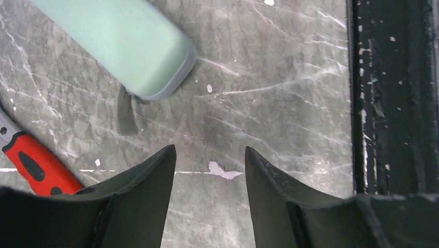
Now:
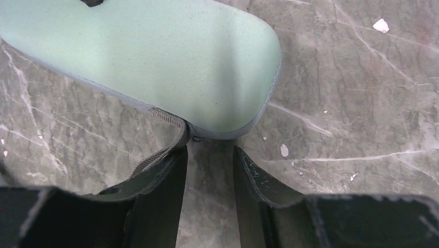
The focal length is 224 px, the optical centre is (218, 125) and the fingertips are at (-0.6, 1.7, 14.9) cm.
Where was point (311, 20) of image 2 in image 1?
[225, 0]
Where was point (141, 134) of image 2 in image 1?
[113, 85]
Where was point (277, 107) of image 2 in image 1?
[203, 59]
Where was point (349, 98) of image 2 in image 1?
[250, 50]
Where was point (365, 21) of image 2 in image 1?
out of view
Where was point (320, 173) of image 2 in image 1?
[232, 101]
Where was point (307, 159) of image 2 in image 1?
[224, 93]
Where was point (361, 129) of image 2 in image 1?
[258, 70]
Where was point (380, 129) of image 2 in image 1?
[270, 69]
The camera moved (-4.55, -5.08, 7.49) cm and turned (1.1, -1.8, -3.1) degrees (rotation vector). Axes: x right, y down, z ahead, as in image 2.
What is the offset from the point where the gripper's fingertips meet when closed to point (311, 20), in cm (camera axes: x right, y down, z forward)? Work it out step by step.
In image 1: (225, 0)
Lens distortion: small
Without the rotation = (225, 0) rotated by (-1.1, 1.8, 3.1) degrees = (239, 6)
Shift in x = 239 - 311 = -72 px
Pixels from centre = 239 - 218 = 21 px
Depth = (focal length * move right - pixels from centre * move ahead) / shift = (224 * (-4.55) - 21 * 7.49) / (-72) = (-1019.2 - 157.29) / (-72) = -1176.49 / (-72) = 16.3 cm
Right of the camera = (x - centre x) * depth / focal length = (311 - 218) * 16.3 / 224 = 6.8 cm
Down from the camera = (y - centre y) * depth / focal length = (20 - 125) * 16.3 / 224 = -7.6 cm
From the fingertips = (right, down, depth) - fingertips = (6.8, -7.6, 16.3) - (-0.6, 1.7, 14.9) = (7.4, -9.3, 1.4) cm
Would closing now pinch that exact spot? no
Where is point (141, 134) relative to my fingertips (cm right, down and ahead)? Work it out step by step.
In image 1: (113, 85)
Lens distortion: small
Without the rotation = (113, 85) rotated by (-1.1, 1.8, 3.1) degrees = (124, 85)
Shift in y = 85 - 134 = -49 px
Pixels from centre = 85 - 125 = -40 px
Depth = (focal length * move down - pixels from centre * move ahead) / shift = (224 * (-5.08) - (-40) * 7.49) / (-49) = (-1137.92 - (-299.6)) / (-49) = -838.32 / (-49) = 17.1 cm
Right of the camera = (x - centre x) * depth / focal length = (141 - 218) * 17.1 / 224 = -5.9 cm
Down from the camera = (y - centre y) * depth / focal length = (134 - 125) * 17.1 / 224 = 0.7 cm
From the fingertips = (right, down, depth) - fingertips = (-5.9, 0.7, 17.1) - (-0.6, 1.7, 14.9) = (-5.3, -1.0, 2.2) cm
Would closing now pinch that exact spot? no
